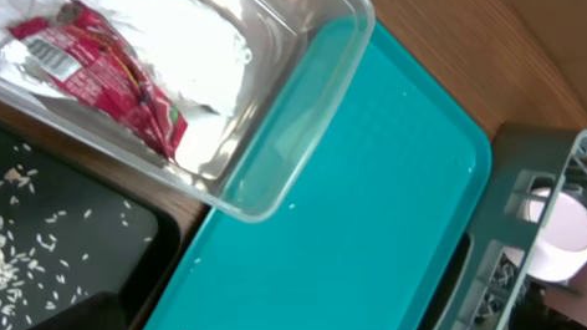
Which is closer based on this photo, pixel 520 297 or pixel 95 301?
pixel 95 301

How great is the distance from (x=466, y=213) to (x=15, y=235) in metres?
0.467

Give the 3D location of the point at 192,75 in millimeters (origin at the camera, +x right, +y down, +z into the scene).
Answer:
(-77, -68, 315)

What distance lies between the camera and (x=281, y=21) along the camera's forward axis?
14.50 inches

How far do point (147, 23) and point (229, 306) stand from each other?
252 millimetres

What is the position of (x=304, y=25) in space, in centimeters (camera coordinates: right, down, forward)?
(1.0, -12.8, 37.3)

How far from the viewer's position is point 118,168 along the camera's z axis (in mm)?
327

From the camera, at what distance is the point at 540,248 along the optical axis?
0.450 meters

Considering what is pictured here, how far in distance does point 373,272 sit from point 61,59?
358 mm

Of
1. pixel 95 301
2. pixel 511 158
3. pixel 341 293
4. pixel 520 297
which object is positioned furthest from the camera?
pixel 520 297

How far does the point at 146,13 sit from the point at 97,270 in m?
0.200

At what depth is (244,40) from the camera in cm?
33.5

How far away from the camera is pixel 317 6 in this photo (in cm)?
33.9

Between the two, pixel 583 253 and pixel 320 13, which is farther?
pixel 583 253

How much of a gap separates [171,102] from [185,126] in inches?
1.03

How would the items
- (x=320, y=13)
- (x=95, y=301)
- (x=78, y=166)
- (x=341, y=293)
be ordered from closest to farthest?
(x=95, y=301) < (x=78, y=166) < (x=320, y=13) < (x=341, y=293)

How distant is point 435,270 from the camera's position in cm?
49.1

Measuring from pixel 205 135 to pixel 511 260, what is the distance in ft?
1.202

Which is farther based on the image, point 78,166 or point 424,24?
point 424,24

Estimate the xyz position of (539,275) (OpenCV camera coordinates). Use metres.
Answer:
(0.299, 0.135, 0.468)

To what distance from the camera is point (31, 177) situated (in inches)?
11.83

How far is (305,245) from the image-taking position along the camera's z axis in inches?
16.14

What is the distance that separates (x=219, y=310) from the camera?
0.376m
